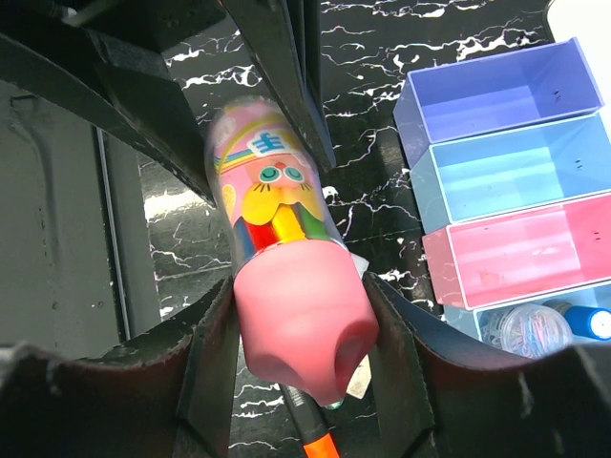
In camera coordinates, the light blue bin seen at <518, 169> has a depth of 40.4 centimetres.
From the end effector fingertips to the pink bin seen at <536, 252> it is 34.2 centimetres.
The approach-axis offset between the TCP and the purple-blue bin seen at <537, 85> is 30.2 centimetres.
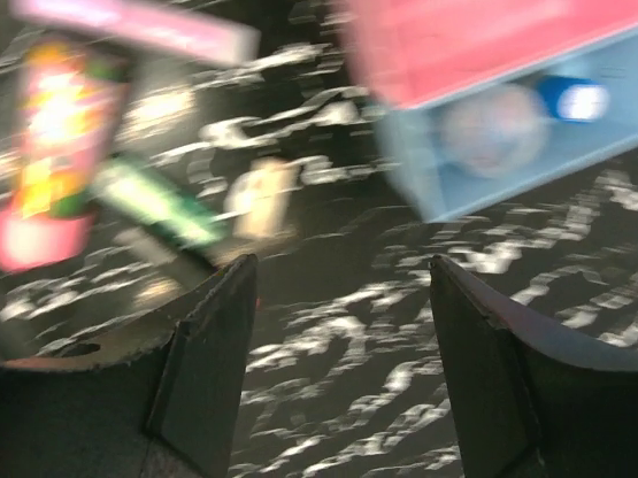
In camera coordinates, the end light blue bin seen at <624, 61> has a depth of 30.0 centimetres.
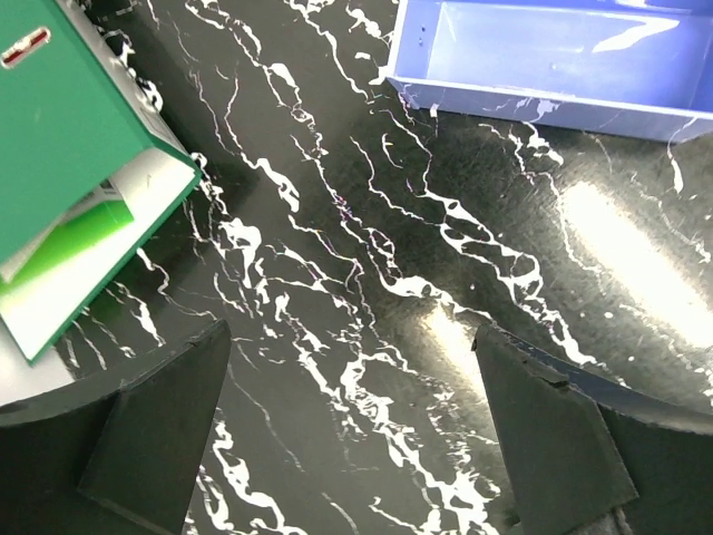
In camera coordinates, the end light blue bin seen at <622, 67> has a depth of 26.1 centimetres.
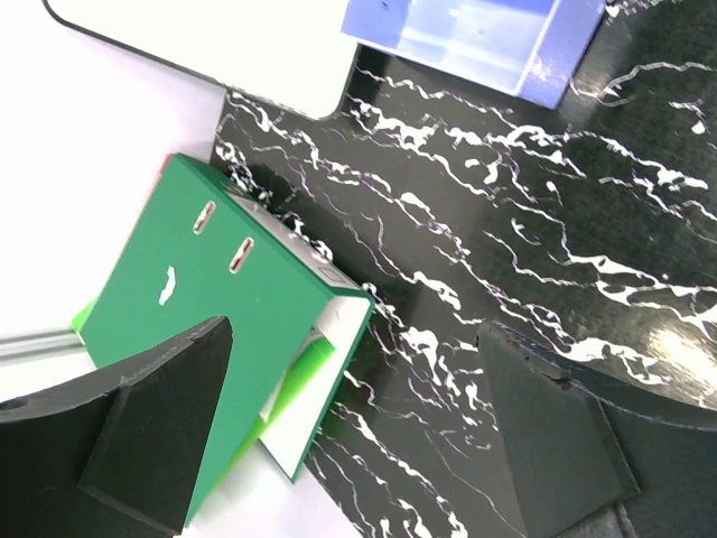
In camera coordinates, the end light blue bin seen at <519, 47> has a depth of 32.5 centimetres.
